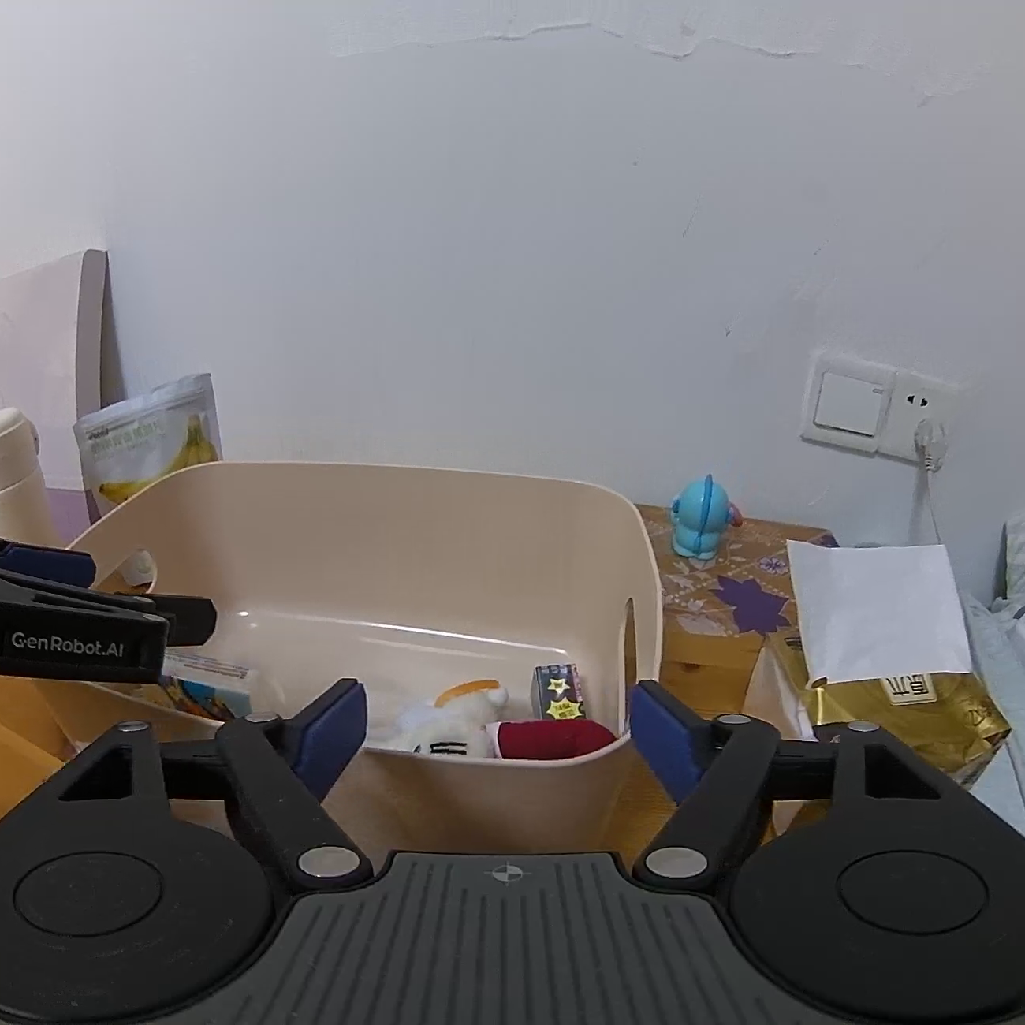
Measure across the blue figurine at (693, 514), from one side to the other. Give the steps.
True size ≈ 5.0 cm
Edges: (675, 498), (720, 537)
Size in the image = √((720 - 675)² + (537 - 498)²) = 60 px
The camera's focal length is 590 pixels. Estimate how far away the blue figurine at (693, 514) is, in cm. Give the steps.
Depth = focal length × true size / size in the image = 590 × 5.0 / 60 = 49.2 cm
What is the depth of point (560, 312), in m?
0.501
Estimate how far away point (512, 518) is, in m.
0.344
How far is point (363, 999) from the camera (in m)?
0.038
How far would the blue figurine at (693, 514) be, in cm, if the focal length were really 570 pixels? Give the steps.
Depth = focal length × true size / size in the image = 570 × 5.0 / 60 = 47.5 cm
